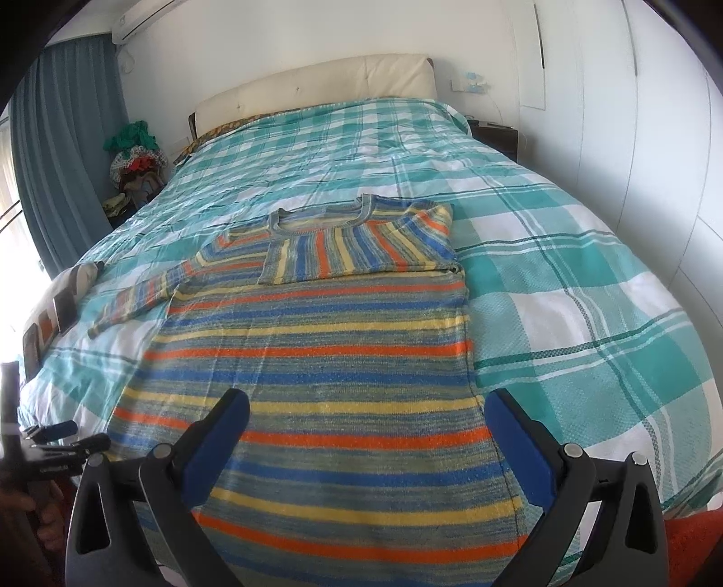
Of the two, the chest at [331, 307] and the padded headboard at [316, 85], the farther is the padded headboard.
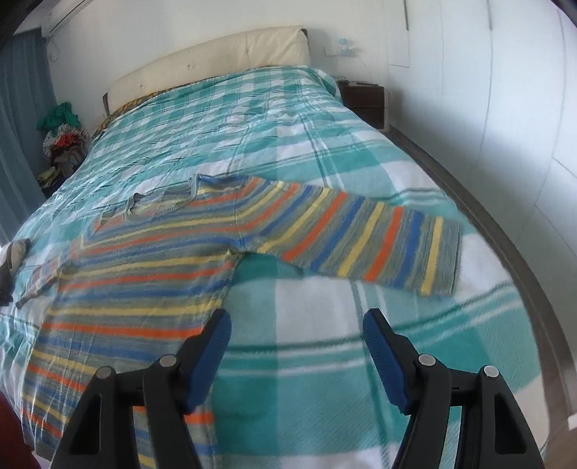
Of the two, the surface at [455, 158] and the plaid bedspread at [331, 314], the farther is the surface at [455, 158].
